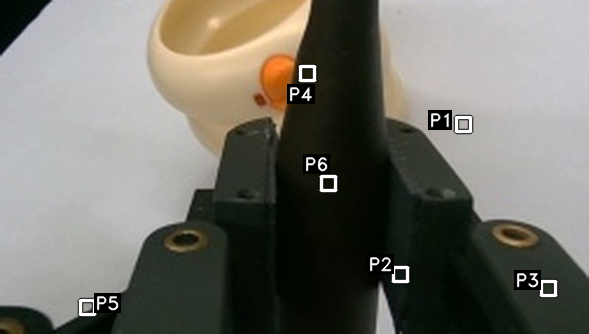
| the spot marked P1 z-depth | 0.25 m |
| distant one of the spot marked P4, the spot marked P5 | The spot marked P5 |
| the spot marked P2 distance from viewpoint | 0.08 m |
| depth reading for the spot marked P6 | 0.09 m |
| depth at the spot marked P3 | 0.06 m |
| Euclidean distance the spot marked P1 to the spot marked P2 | 0.19 m |
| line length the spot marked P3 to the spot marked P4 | 0.05 m |
